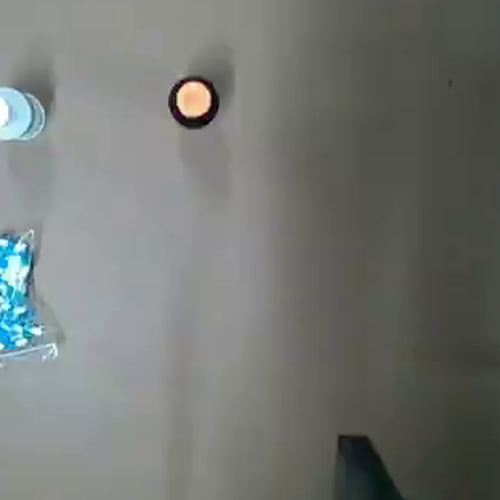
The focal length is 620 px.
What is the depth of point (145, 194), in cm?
62.6
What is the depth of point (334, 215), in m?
0.628
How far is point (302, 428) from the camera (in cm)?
66.1
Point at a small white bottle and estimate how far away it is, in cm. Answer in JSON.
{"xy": [12, 114], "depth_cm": 53.3}
